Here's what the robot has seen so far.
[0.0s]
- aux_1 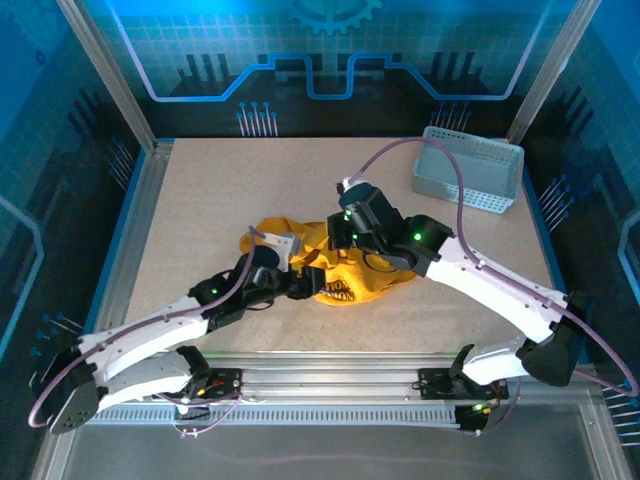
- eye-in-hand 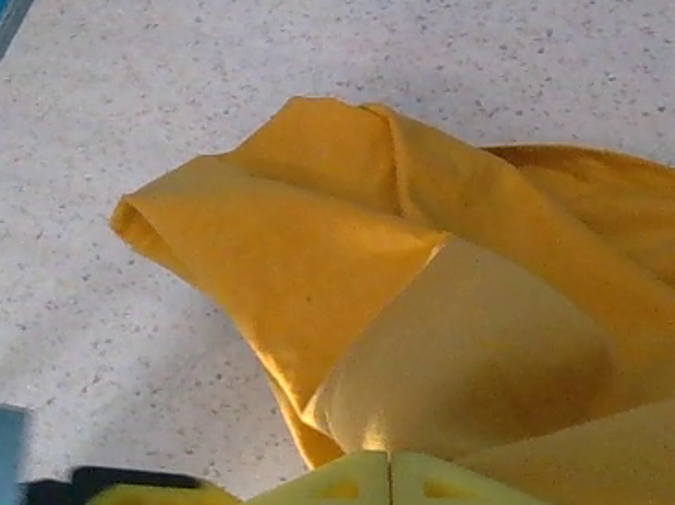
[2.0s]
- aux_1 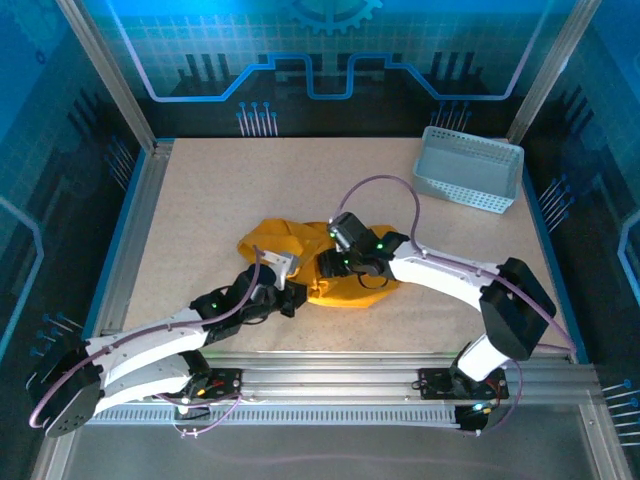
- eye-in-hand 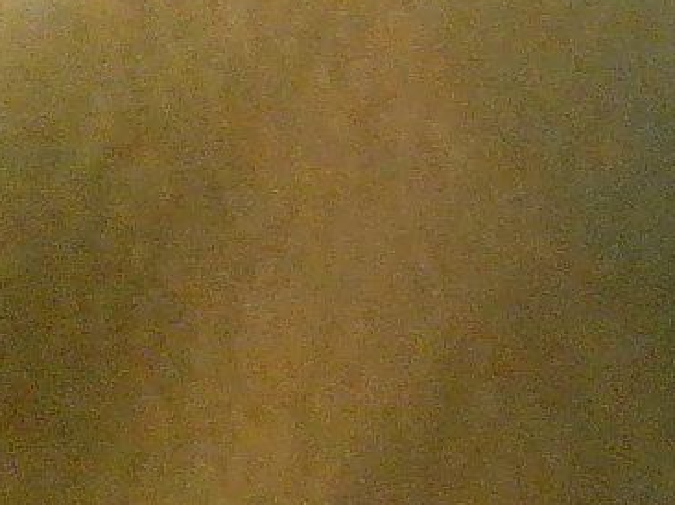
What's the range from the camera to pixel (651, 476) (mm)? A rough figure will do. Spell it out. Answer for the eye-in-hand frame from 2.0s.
fifty-five millimetres
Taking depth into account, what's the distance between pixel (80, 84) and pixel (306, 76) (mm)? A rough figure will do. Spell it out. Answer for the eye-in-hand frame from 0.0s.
one hundred ninety-one millimetres
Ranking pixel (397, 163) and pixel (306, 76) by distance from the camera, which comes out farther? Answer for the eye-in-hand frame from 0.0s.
pixel (306, 76)
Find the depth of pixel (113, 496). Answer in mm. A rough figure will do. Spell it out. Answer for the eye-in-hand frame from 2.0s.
fifty-nine millimetres
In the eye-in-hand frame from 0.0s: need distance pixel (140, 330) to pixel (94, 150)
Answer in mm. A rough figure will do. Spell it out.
one hundred forty-five millimetres
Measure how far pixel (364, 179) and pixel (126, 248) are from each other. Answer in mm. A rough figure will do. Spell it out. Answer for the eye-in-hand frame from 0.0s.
two hundred three millimetres
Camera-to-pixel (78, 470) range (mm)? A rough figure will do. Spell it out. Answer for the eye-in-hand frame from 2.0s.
sixty millimetres
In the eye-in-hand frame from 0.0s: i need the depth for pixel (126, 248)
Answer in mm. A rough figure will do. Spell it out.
four hundred seventy-five millimetres
